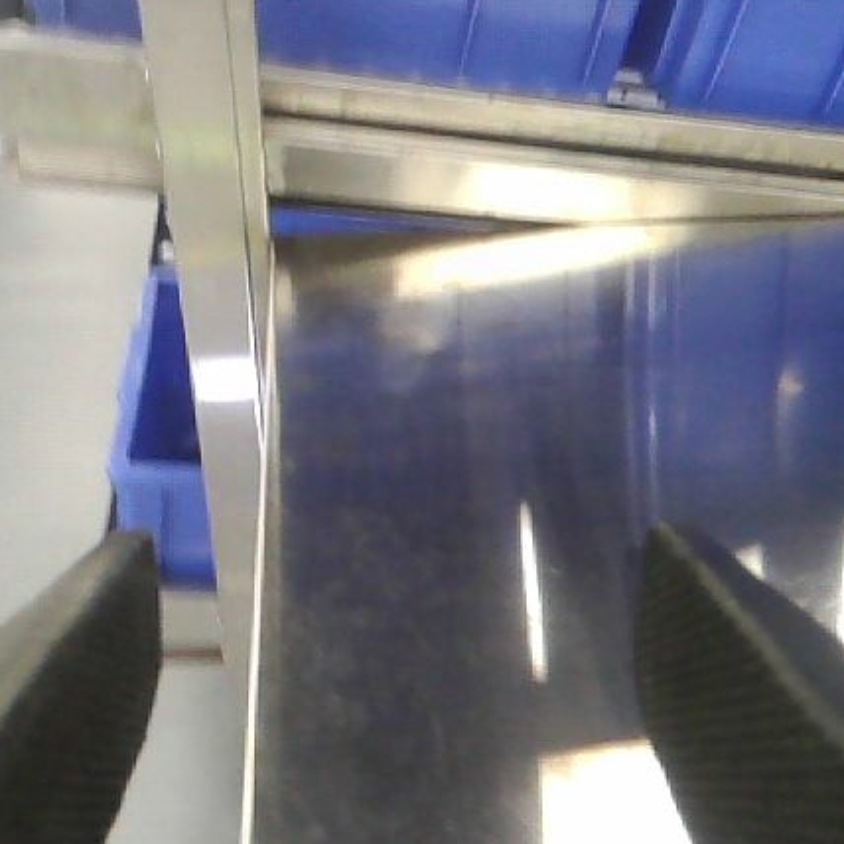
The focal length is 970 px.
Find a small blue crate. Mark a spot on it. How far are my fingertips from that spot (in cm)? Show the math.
Where the fingertips would meet: at (406, 590), depth ≈ 12.0 cm
Small blue crate: at (156, 468), depth ≈ 90.5 cm
Forward = object depth − fingertip depth = 90.5 − 12.0 = 78.5 cm
Right of the fingertips ≈ -23.0 cm
Down from the fingertips ≈ 8.2 cm
Straight-line distance = √(forward² + right² + down²) = √(78.5² + (-23.0)² + 8.2²) = 82.2 cm
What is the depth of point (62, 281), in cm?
211.1
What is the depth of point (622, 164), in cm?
68.9
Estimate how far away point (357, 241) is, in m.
0.652
